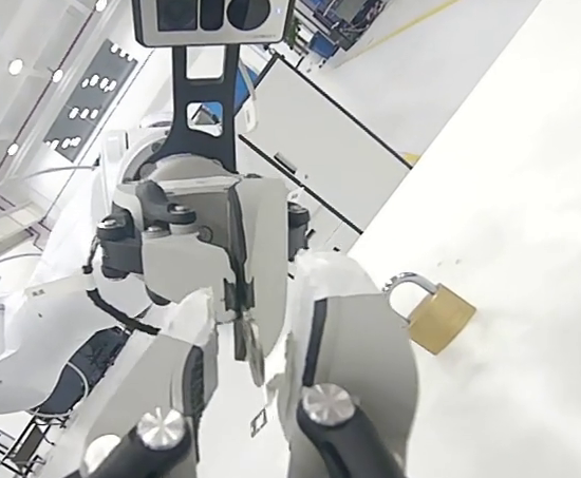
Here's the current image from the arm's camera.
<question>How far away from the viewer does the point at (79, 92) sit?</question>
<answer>Its depth is about 6495 millimetres.</answer>
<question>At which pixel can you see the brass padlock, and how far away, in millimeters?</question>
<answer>(442, 318), 364 millimetres</answer>
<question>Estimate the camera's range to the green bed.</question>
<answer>This image doesn't seem to have a green bed in it.</answer>
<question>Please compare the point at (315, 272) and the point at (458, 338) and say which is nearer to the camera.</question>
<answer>The point at (315, 272).</answer>
